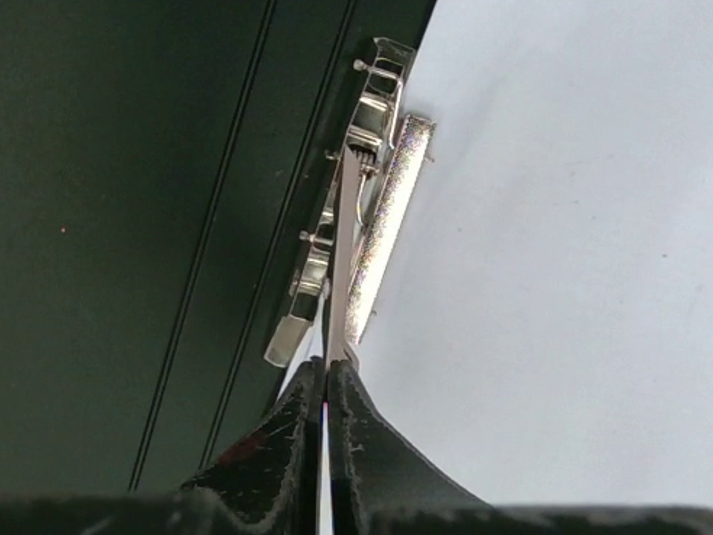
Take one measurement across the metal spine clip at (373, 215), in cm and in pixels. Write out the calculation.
Physical span ~ 2.4 cm
Edge pixels: (323, 199), (401, 224)
Span in pixels = sqrt((401 - 323)**2 + (224 - 199)**2) = 82 px
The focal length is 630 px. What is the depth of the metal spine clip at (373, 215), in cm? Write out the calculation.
Depth = focal length * physical span / span in pixels = 630 * 2.4 / 82 = 18.4 cm
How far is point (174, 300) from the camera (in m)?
0.181
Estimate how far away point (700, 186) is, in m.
0.207
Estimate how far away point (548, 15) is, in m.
0.176
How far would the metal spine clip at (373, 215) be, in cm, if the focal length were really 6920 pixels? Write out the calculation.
Depth = focal length * physical span / span in pixels = 6920 * 2.4 / 82 = 202.5 cm
